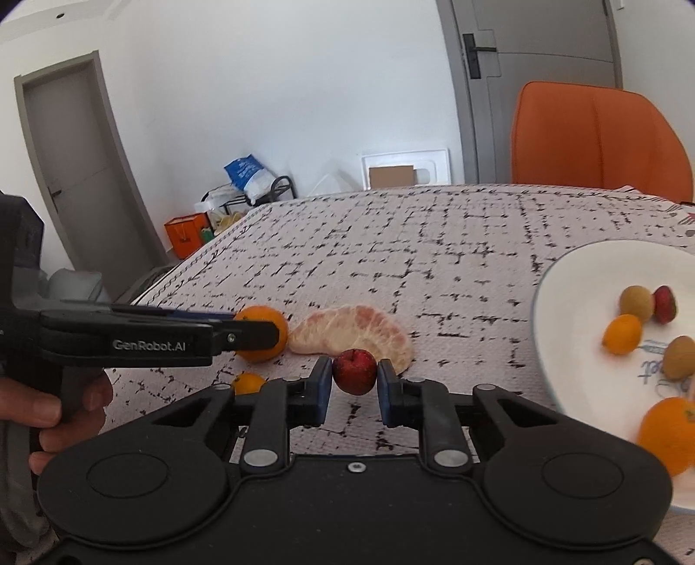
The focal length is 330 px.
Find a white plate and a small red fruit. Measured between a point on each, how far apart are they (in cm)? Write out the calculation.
White plate: pixel (607, 391), depth ≈ 13.2 cm
Small red fruit: pixel (355, 365), depth ≈ 12.6 cm
Difference across the image ≈ 14.0 cm
Depth difference = 13.2 - 12.6 = 0.6 cm
Total distance = √(difference across the image² + depth difference²) = √(14.0² + 0.6²) = 14.0 cm
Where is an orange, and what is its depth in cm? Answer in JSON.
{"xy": [252, 310], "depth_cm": 21.3}
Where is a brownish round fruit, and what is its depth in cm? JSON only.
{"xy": [635, 300], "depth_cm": 15.0}
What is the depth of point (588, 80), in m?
0.99
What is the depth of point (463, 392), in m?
0.17
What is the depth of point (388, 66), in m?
1.32
